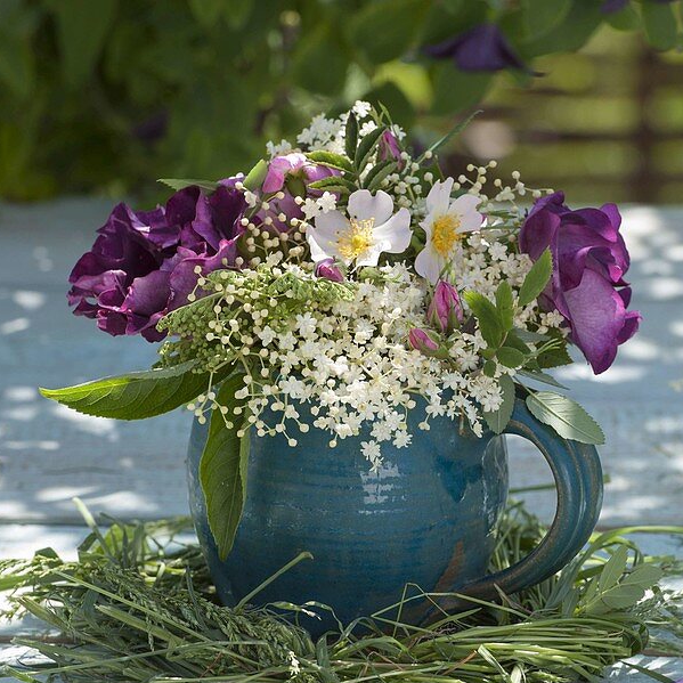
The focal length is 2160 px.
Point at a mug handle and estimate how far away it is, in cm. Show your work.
Pixel: (567, 518)
Edge pixels: (525, 587), (572, 442)
Apparent size = sqrt((572 - 525)^2 + (587 - 442)^2) = 152 px
True size: about 4.6 cm
Depth = focal length * true size / apparent size = 2160 * 4.6 / 152 = 65.4 cm
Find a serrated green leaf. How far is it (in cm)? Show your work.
Pixel: (225, 470)
Edge pixels: (221, 559), (229, 376)
Apparent size = sqrt((229 - 221)^2 + (559 - 376)^2) = 183 px
True size: about 5.3 cm
Depth = focal length * true size / apparent size = 2160 * 5.3 / 183 = 62.6 cm
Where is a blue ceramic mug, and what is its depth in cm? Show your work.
Pixel: (391, 519)
Edge pixels: (200, 537), (602, 493)
Apparent size = sqrt((602 - 200)^2 + (537 - 493)^2) = 404 px
True size: about 12.1 cm
Depth = focal length * true size / apparent size = 2160 * 12.1 / 404 = 64.7 cm
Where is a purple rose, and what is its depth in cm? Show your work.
Pixel: (585, 274)
Edge pixels: (555, 192), (612, 363)
Apparent size = sqrt((612 - 555)^2 + (363 - 192)^2) = 180 px
True size: about 5.2 cm
Depth = focal length * true size / apparent size = 2160 * 5.2 / 180 = 62.4 cm
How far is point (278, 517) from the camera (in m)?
0.642
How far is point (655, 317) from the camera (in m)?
1.096
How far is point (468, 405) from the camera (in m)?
0.626
